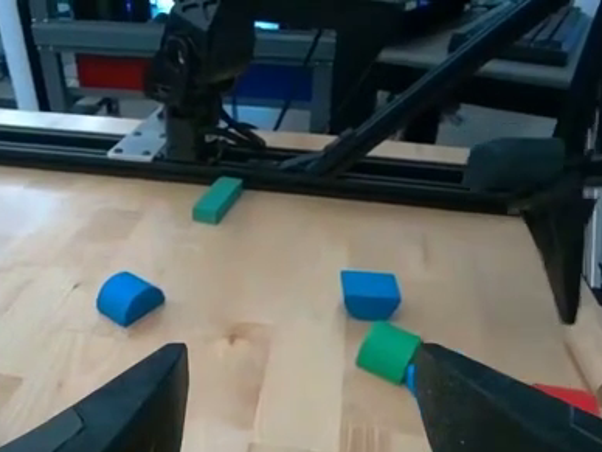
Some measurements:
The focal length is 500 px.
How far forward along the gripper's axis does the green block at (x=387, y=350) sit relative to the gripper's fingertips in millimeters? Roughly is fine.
roughly 175 mm
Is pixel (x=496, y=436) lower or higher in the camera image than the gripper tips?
lower
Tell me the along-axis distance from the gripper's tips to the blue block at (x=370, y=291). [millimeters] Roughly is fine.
roughly 225 mm
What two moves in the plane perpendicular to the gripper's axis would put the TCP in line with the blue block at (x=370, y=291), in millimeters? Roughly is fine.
right 70 mm; down 66 mm
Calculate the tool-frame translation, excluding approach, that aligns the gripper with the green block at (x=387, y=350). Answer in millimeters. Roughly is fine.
right 71 mm; down 85 mm
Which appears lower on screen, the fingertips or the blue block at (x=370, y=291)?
the fingertips
